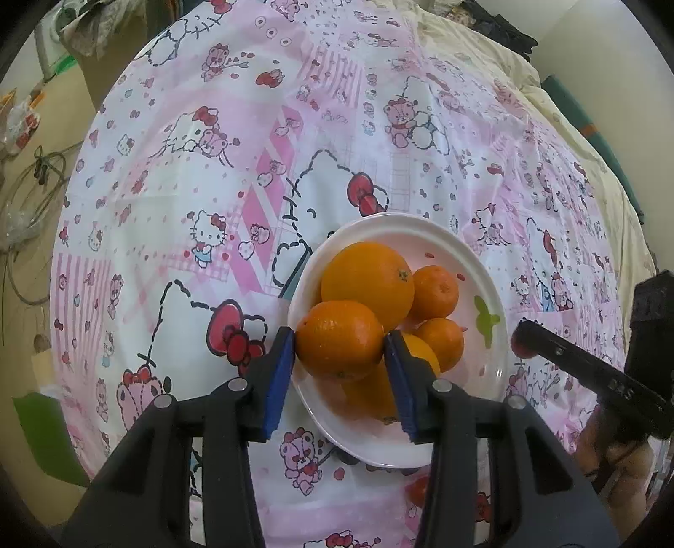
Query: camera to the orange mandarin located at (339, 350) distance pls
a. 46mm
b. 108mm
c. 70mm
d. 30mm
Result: b
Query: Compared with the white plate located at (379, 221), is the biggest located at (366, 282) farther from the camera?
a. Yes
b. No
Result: b
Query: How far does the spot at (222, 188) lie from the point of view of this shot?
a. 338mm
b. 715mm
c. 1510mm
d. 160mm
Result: d
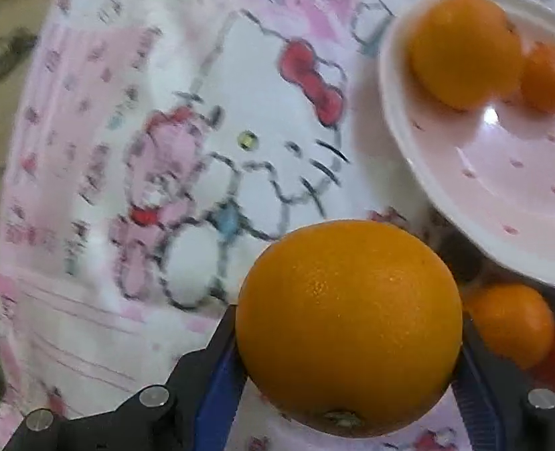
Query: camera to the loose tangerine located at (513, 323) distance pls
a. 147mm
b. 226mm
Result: a
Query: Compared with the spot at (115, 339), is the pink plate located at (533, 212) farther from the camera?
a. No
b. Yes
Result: b
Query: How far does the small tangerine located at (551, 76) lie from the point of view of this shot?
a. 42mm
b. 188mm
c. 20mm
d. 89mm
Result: b
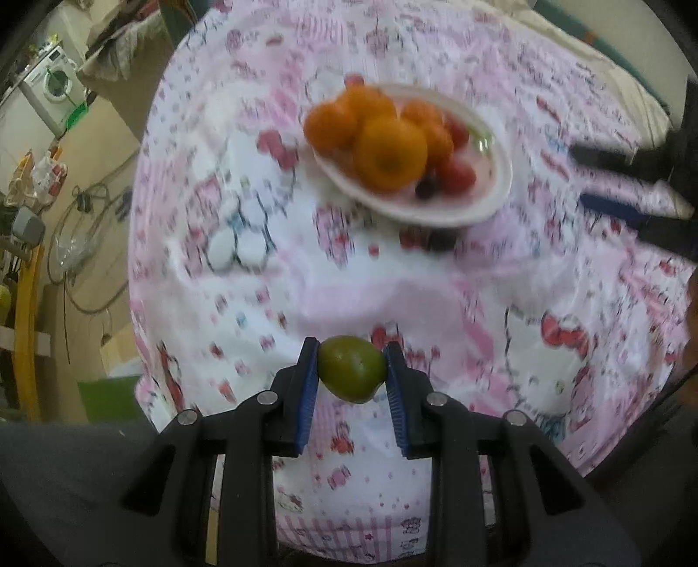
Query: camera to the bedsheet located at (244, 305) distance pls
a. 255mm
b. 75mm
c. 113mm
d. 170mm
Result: d
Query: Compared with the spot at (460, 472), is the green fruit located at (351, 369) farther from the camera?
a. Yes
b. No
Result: a
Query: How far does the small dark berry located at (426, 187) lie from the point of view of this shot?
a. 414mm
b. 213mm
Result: b
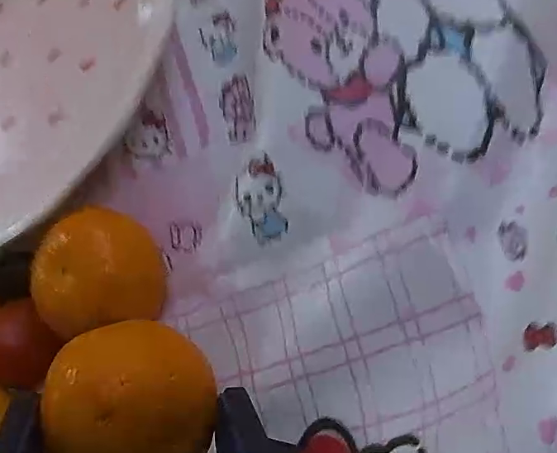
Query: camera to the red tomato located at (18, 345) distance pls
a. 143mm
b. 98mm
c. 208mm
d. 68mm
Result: a
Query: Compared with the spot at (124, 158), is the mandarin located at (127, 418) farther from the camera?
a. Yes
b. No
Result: b
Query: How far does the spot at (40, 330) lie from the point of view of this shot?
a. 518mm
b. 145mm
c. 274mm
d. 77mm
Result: b
